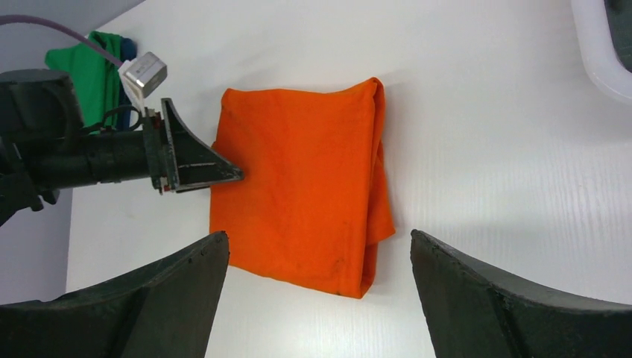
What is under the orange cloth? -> A white surface
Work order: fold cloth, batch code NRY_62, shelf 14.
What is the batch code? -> The batch code is NRY_62.
Would you say the spot at 551,318 is behind the orange shirt at pixel 298,194, depth-wise, from the camera's view? -> No
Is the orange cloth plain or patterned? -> Plain, no pattern
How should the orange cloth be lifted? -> Pinch a folded edge gently
